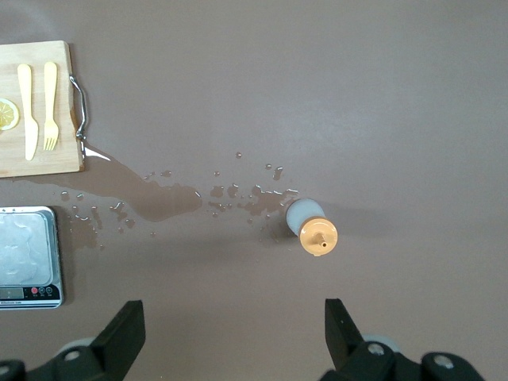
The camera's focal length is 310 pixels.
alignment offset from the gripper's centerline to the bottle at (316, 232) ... right: 3.9 inches, down: 1.1 inches
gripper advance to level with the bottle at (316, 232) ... 10.4 inches
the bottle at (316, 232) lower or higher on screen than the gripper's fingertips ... higher
